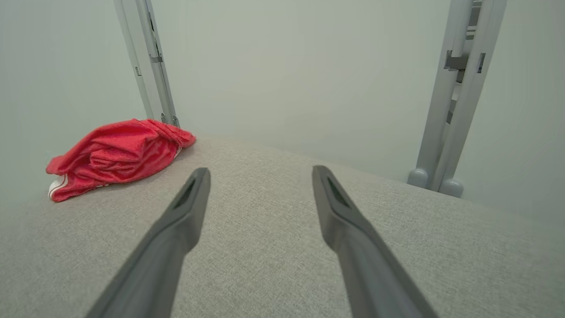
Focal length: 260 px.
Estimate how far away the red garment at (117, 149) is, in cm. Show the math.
Physical size ~ 8.9 cm
Endpoints: (110, 123), (126, 182)
Size in pixels = sqrt((126 - 110)**2 + (182 - 123)**2) = 61 px
Depth = focal length * physical size / size in pixels = 260 * 8.9 / 61 = 37.9 cm
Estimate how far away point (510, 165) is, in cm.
46.3
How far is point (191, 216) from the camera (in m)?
0.087
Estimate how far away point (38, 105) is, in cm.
81.3
